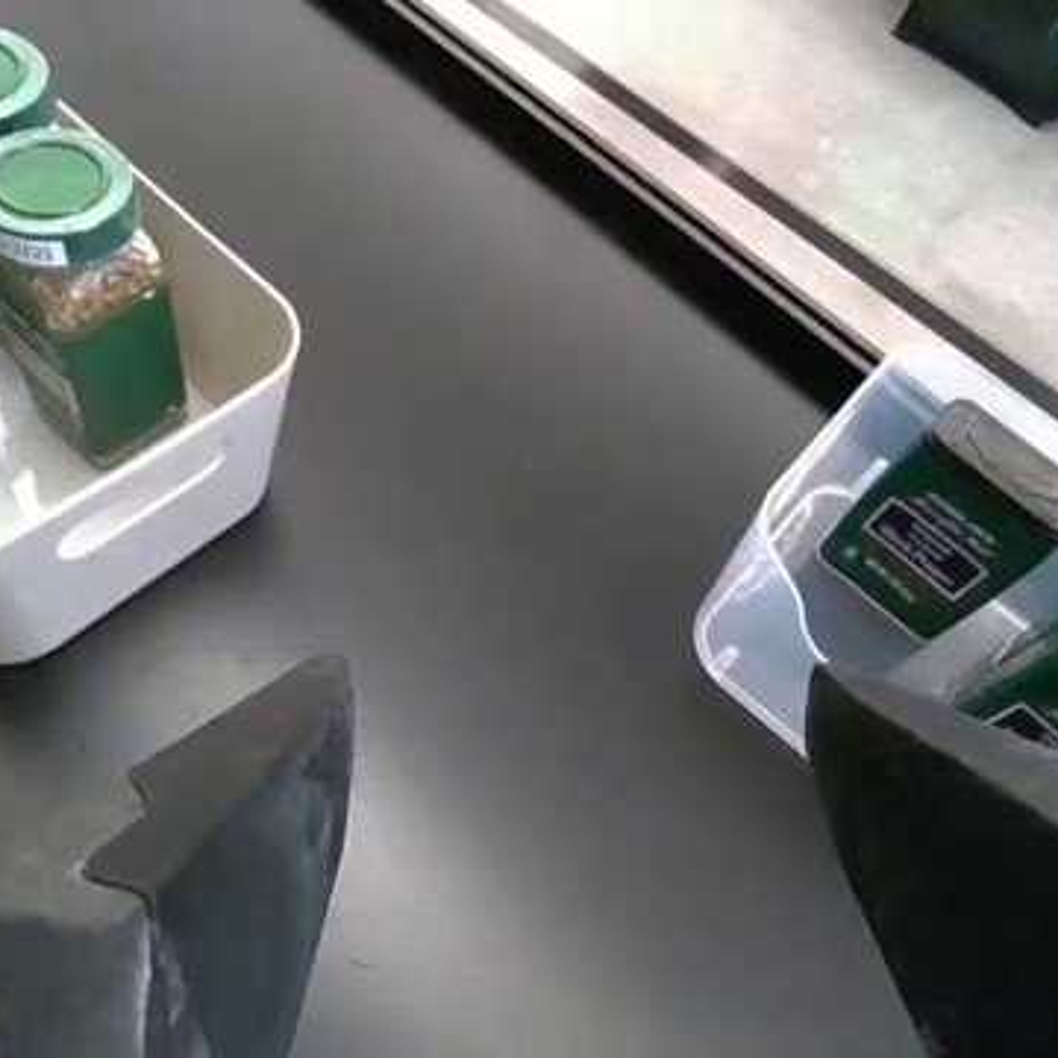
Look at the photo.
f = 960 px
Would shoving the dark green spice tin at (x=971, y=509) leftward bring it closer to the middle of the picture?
yes
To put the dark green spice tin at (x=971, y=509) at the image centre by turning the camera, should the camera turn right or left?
right
